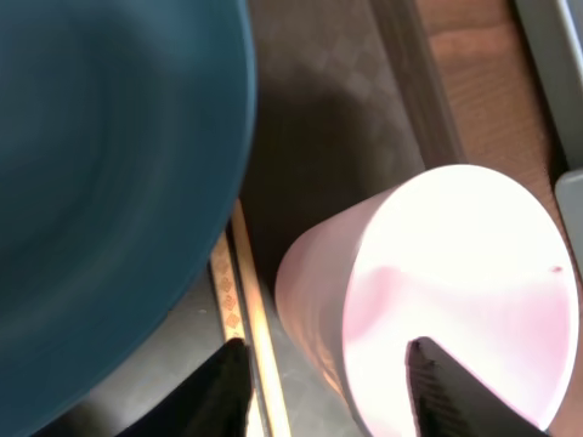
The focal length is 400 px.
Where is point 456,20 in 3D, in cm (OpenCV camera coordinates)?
(9.1, -11.0, 20.9)

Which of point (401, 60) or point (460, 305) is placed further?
point (401, 60)

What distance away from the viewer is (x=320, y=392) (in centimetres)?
16.8

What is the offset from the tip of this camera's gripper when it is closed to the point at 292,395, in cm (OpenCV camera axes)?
(-0.7, 3.9, 6.8)

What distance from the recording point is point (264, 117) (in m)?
0.168

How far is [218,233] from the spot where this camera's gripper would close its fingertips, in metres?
0.042

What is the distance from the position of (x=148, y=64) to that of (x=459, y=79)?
0.159m

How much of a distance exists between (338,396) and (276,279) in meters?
0.059

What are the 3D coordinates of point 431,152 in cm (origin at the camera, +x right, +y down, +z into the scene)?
(7.1, -3.4, 19.5)

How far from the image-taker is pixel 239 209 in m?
0.161

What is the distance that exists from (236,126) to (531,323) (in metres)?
0.103

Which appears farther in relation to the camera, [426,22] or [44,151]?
[426,22]

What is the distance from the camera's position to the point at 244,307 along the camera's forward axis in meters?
0.159

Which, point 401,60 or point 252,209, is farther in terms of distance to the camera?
point 401,60

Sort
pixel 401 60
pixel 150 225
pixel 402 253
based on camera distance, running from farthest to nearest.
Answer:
1. pixel 401 60
2. pixel 402 253
3. pixel 150 225

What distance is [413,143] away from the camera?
0.191 m

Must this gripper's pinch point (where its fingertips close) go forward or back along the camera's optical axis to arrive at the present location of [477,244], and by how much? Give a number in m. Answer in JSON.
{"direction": "forward", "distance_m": 0.029}

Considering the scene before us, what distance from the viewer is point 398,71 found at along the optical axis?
0.189 meters

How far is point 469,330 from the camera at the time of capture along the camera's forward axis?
128 mm

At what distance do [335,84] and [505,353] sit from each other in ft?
0.427

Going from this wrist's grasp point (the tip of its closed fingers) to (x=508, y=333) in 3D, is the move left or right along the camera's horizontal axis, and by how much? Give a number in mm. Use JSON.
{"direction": "right", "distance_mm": 59}

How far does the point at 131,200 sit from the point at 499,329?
4.98 inches

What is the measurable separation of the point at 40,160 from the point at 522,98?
243 millimetres

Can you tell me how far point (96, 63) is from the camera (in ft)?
0.467

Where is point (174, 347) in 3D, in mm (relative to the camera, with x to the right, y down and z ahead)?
(-43, 48, 151)

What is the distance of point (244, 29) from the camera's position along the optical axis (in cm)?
11.1

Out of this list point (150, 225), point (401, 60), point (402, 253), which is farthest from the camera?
point (401, 60)
